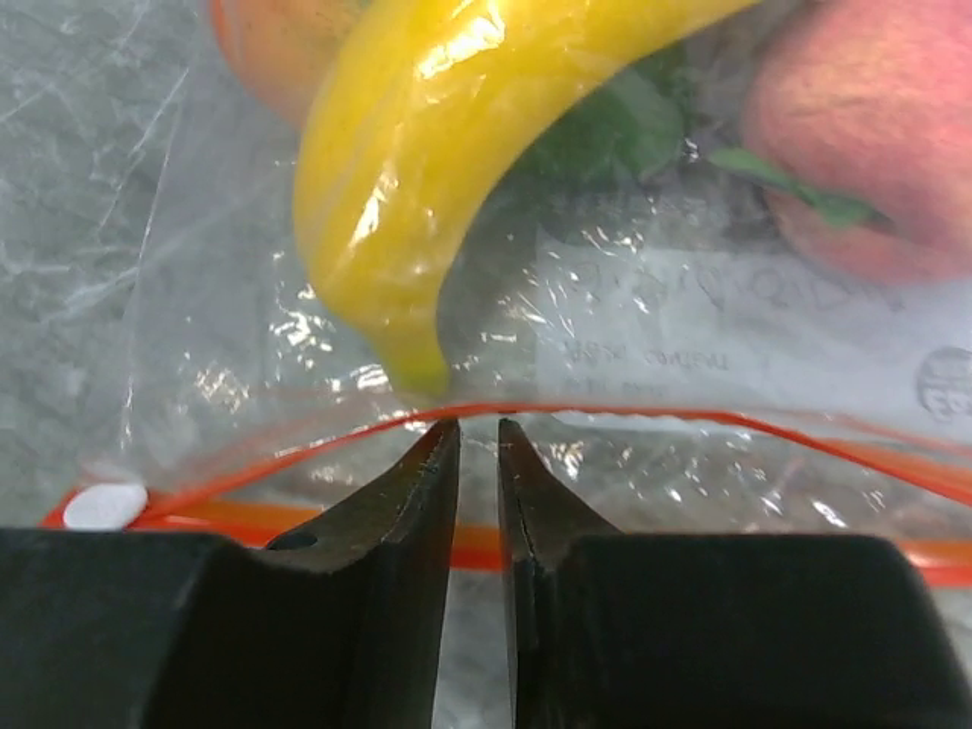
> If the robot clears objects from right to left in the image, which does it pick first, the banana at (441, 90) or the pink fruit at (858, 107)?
The pink fruit
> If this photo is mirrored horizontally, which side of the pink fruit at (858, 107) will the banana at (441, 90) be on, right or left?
Right
